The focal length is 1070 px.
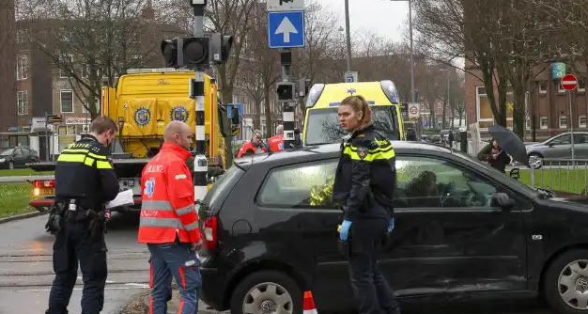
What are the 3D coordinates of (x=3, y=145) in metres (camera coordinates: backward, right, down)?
(-74.23, -19.82, -0.83)

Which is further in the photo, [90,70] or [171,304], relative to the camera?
[90,70]

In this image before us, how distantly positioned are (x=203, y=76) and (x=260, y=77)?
52.6 metres

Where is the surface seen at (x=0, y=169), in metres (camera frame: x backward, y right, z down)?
(-60.19, -16.21, 0.68)

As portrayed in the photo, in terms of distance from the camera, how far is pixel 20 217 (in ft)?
76.5

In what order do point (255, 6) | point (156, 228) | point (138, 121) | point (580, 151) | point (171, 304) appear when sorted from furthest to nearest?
1. point (255, 6)
2. point (580, 151)
3. point (138, 121)
4. point (171, 304)
5. point (156, 228)

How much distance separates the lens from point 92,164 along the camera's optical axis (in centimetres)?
853

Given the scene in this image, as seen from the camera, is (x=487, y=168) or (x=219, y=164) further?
(x=219, y=164)

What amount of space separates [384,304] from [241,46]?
40.2 m

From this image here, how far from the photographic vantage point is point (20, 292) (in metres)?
12.3

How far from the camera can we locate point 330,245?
28.1 ft

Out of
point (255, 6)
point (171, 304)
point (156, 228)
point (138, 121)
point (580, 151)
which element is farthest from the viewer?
point (255, 6)

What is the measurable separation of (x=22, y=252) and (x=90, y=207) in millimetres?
8573

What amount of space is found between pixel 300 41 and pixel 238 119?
9.01 metres

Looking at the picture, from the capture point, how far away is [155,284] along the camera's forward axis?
8.16 m

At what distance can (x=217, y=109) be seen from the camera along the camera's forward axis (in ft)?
77.2

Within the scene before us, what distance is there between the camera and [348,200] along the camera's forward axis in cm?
759

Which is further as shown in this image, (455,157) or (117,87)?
(117,87)

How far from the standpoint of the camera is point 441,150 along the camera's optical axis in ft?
28.8

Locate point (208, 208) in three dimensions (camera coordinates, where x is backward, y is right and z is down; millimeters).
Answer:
(-8873, -705, 420)

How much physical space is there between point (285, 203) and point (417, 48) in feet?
152

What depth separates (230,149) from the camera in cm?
3659

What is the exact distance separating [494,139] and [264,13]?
27037mm
